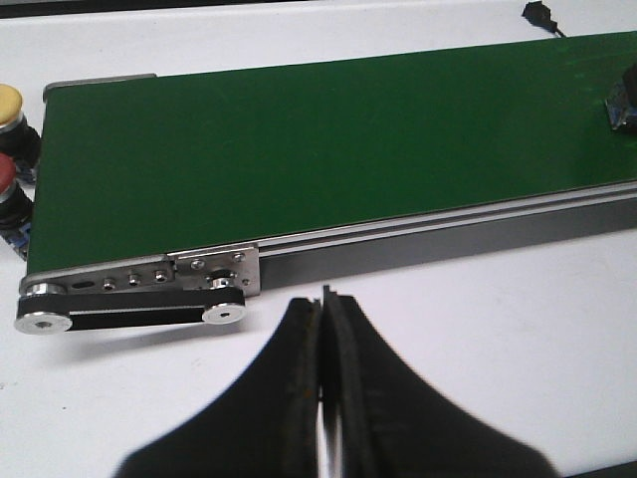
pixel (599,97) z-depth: 37.7 cm
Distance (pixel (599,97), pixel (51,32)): 50.0 cm
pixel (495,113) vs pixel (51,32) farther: pixel (51,32)
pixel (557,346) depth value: 33.9 cm
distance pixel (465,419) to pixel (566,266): 35.0 cm
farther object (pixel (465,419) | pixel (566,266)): pixel (566,266)
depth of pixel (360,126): 34.7 cm
